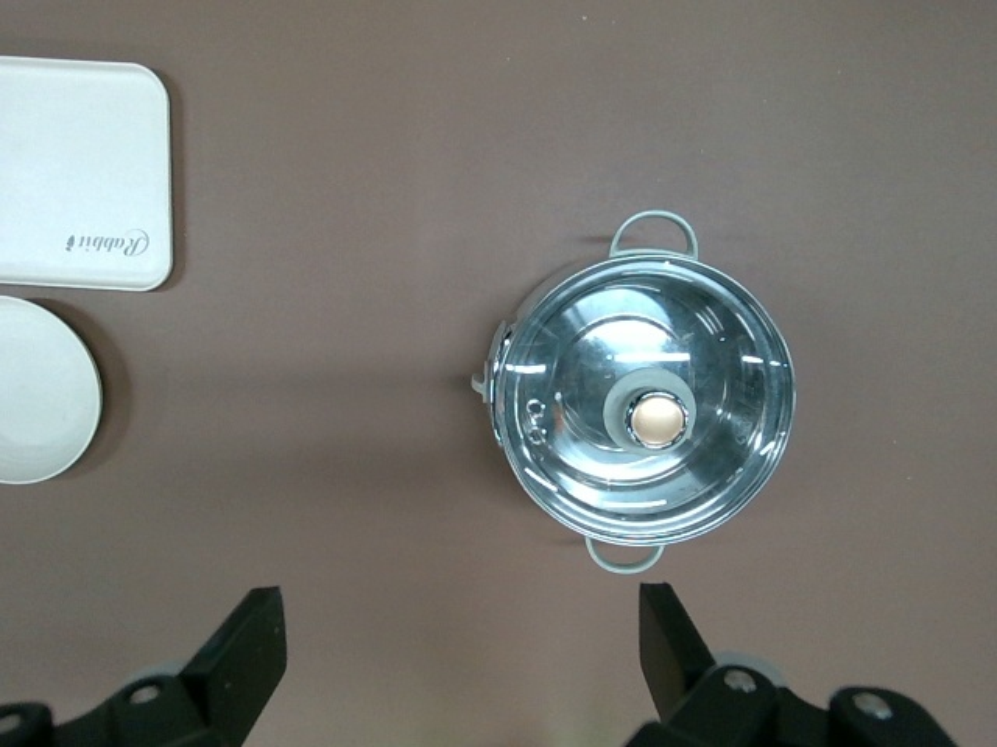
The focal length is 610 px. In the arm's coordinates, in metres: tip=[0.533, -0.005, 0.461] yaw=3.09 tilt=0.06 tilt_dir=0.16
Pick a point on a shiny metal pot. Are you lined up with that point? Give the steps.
Shiny metal pot: at (634, 388)
Spot straight below the gripper: (509, 394)
Gap right in the image ≈ 0.094 m
Gap up in the image ≈ 0.013 m
Image right, in the arm's axes = (cos(yaw), sin(yaw)) = (cos(3.09), sin(3.09)) = (-0.999, 0.052)
Image up, in the arm's axes = (-sin(yaw), cos(yaw)) = (-0.052, -0.999)
Move = gap right * image right + gap up * image up = 0.094 * (-0.999, 0.052) + 0.013 * (-0.052, -0.999) = (-0.095, -0.008) m
New position = tip + move = (0.533, -0.005) + (-0.095, -0.008) = (0.438, -0.013) m
Length of the move = sqrt((-0.095)^2 + (-0.008)^2) = 0.095 m
Lined up (within 0.02 m)? 0.095 >= 0.02, so no
